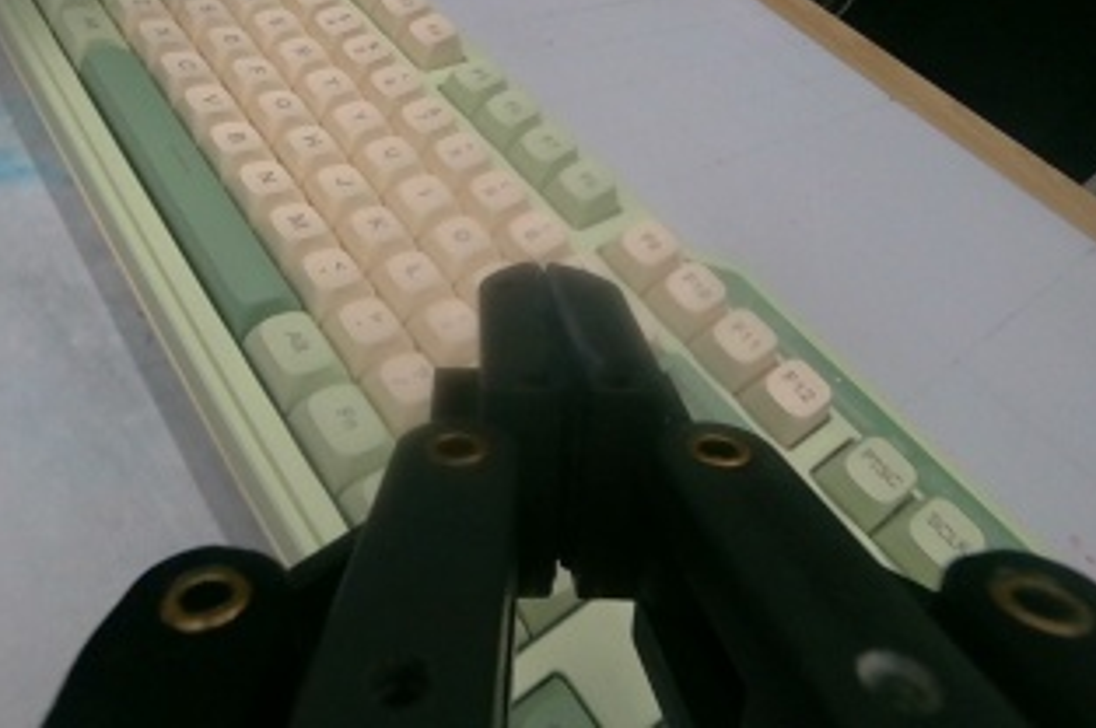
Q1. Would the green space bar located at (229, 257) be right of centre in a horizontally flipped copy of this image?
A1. yes

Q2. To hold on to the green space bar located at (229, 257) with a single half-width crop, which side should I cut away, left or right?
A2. right

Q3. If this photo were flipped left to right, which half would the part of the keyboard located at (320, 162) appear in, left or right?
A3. right

